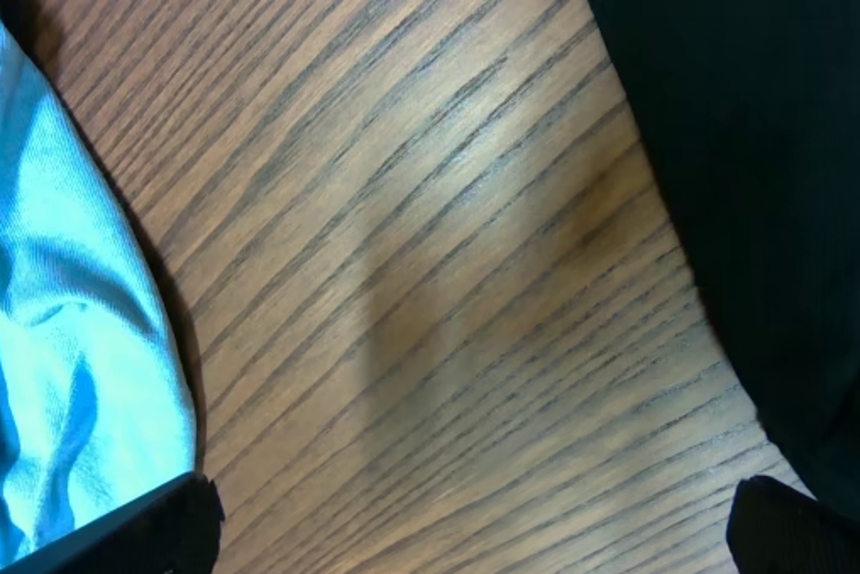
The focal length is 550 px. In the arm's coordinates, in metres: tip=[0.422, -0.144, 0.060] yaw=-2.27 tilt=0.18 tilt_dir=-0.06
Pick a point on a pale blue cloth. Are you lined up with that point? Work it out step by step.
Pale blue cloth: at (63, 397)
Spot straight below the gripper: (499, 359)
Error right in the image ≈ -0.145 m
Error up in the image ≈ -0.023 m
Image right, in the arm's axes = (cos(yaw), sin(yaw)) = (cos(-2.27), sin(-2.27)) = (-0.644, -0.765)
Image up, in the arm's axes = (-sin(yaw), cos(yaw)) = (0.765, -0.644)
Move = error right · image right + error up · image up = -0.145 · (-0.644, -0.765) + (-0.023) · (0.765, -0.644) = (0.076, 0.126) m
Target = tip + move = (0.422, -0.144) + (0.076, 0.126) = (0.498, -0.018) m
Distance to move = √(0.076² + 0.126²) = 0.147 m
Lined up (within 0.02 m)? 0.147 ≥ 0.02, so no
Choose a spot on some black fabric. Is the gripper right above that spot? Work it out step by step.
Black fabric: at (826, 109)
Spot straight below the gripper: (499, 359)
Error right in the image ≈ 0.076 m
Error up in the image ≈ 0.068 m
Image right, in the arm's axes = (cos(yaw), sin(yaw)) = (cos(-2.27), sin(-2.27)) = (-0.644, -0.765)
Image up, in the arm's axes = (-sin(yaw), cos(yaw)) = (0.765, -0.644)
Move = error right · image right + error up · image up = 0.076 · (-0.644, -0.765) + 0.068 · (0.765, -0.644) = (0.003, -0.102) m
Target = tip + move = (0.422, -0.144) + (0.003, -0.102) = (0.425, -0.246) m
Distance to move = √(0.003² + (-0.102)²) = 0.102 m
Lined up (within 0.02 m)? 0.102 ≥ 0.02, so no
